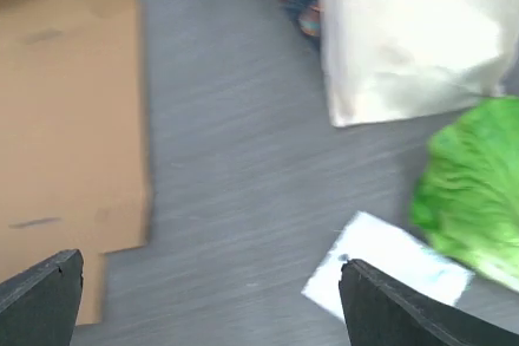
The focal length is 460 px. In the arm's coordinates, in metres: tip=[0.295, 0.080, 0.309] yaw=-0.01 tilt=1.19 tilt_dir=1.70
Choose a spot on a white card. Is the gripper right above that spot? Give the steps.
White card: at (369, 239)
Spot straight below the gripper: (321, 320)
Error right in the image: about 0.047 m
Error up in the image: about 0.070 m
Image right, in the arm's axes = (cos(yaw), sin(yaw)) = (cos(-0.01), sin(-0.01)) = (1.000, -0.010)
Image up, in the arm's axes = (-sin(yaw), cos(yaw)) = (0.010, 1.000)
Move = error right * image right + error up * image up = 0.047 * (1.000, -0.010) + 0.070 * (0.010, 1.000) = (0.048, 0.070) m
Target = tip + move = (0.295, 0.080) + (0.048, 0.070) = (0.343, 0.150) m
Length of the move = sqrt(0.048^2 + 0.070^2) = 0.085 m
Lined up (within 0.02 m)? 0.085 >= 0.02, so no
